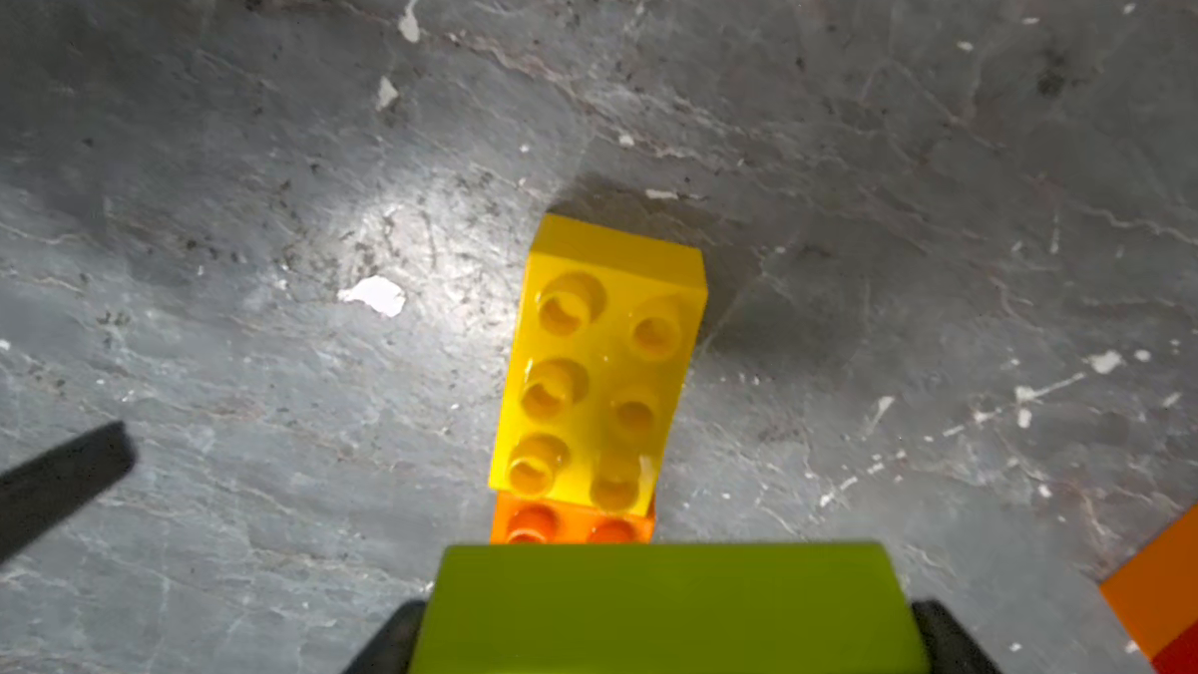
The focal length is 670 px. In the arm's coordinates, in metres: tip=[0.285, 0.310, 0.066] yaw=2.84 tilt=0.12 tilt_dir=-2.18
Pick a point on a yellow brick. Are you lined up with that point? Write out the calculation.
Yellow brick: pixel (599, 366)
Where the gripper would land: (684, 633)
Gap right in the picture ≈ -0.014 m
Gap up in the picture ≈ 0.020 m
Picture right, in the arm's axes = (cos(yaw), sin(yaw)) = (cos(2.84), sin(2.84)) = (-0.955, 0.297)
Picture up, in the arm's axes = (-sin(yaw), cos(yaw)) = (-0.297, -0.955)
Move = gap right × picture right + gap up × picture up = -0.014 × (-0.955, 0.297) + 0.020 × (-0.297, -0.955) = (0.007, -0.023) m
Goal = tip + move = (0.285, 0.310) + (0.007, -0.023) = (0.292, 0.287) m
Length of the move = √(0.007² + (-0.023)²) = 0.024 m
Lined up (within 0.02 m)? 0.024 ≥ 0.02, so no
